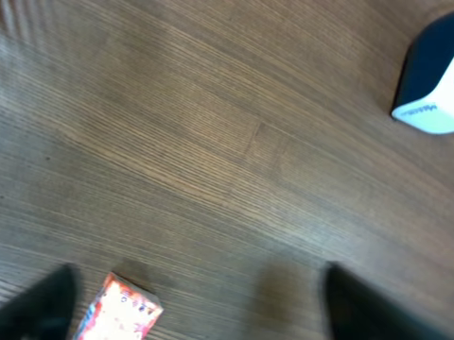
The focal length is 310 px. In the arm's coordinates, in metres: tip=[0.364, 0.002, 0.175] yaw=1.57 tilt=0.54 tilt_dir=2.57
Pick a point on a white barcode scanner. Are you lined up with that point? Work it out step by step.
White barcode scanner: at (450, 91)
Spot straight below the gripper: (135, 206)
Gap right in the picture ≈ 0.306 m
Gap up in the picture ≈ 0.116 m
Picture right, in the arm's axes = (cos(yaw), sin(yaw)) = (cos(1.57), sin(1.57)) = (0.001, 1.000)
Picture up, in the arm's axes = (-sin(yaw), cos(yaw)) = (-1.000, 0.001)
Move = gap right × picture right + gap up × picture up = 0.306 × (0.001, 1.000) + 0.116 × (-1.000, 0.001) = (-0.116, 0.306) m
New position = tip + move = (0.364, 0.002) + (-0.116, 0.306) = (0.248, 0.308) m
Length of the move = √((-0.116)² + 0.306²) = 0.327 m
Lined up (within 0.02 m)? 0.327 ≥ 0.02, so no
